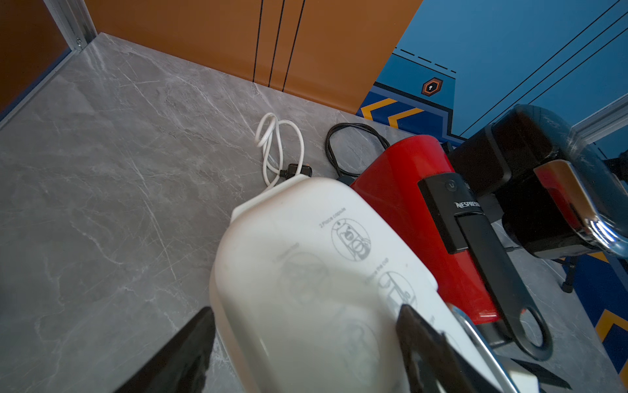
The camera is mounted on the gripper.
Q: Point (68, 280) is how far from the camera?
A: 9.9 inches.
Q: Point (532, 65) is how far from the camera?
A: 18.7 inches.
Q: Point (495, 157) is how far from the camera?
A: 12.0 inches.
Q: Point (78, 108) is how far from the camera?
A: 13.7 inches.
Q: Point (172, 371) is how far from the camera?
A: 2.5 inches.
Q: Point (159, 324) is how far from the camera?
A: 10.1 inches.
Q: I want to know how far point (492, 12) is from the camera.
A: 15.9 inches.
Q: Estimate the distance that separates point (172, 371) and point (495, 157).
A: 15.7 inches.
